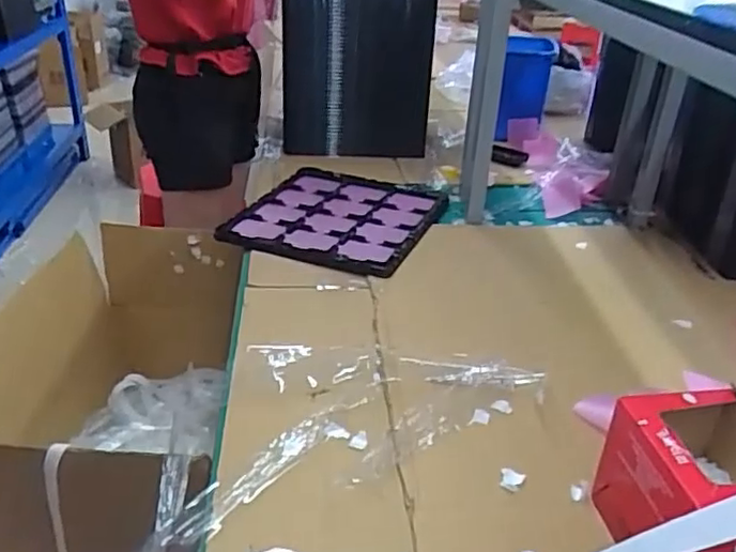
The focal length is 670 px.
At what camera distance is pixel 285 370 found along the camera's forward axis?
0.841m

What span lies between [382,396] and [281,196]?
59.9 centimetres

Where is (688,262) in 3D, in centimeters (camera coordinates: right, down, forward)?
(55.7, -2.3, 117.1)

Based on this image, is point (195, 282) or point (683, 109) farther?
point (195, 282)

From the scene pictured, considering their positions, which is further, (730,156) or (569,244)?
(569,244)

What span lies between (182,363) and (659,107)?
42.41 inches

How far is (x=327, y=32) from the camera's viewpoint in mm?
1621

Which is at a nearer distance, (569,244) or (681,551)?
(681,551)

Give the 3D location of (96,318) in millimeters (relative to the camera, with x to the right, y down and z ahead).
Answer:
(-586, 91, 1456)

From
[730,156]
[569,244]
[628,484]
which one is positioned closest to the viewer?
[628,484]

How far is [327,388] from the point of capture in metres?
0.836

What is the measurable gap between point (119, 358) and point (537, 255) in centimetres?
91.6

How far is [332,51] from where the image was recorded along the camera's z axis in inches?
66.56

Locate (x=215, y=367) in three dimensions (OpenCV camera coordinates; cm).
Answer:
(-32.9, 19.7, 145.3)

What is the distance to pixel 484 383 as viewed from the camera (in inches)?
33.56

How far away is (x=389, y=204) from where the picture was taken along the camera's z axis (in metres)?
1.306

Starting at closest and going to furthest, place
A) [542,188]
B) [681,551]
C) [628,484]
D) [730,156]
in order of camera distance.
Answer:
[681,551] < [628,484] < [730,156] < [542,188]

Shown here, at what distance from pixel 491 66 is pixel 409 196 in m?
0.289

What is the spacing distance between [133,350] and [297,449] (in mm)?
841

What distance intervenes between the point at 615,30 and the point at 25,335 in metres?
1.315

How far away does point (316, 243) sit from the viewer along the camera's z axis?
3.819 feet

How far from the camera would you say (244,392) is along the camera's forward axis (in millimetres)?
823

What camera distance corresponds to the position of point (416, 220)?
4.085 feet
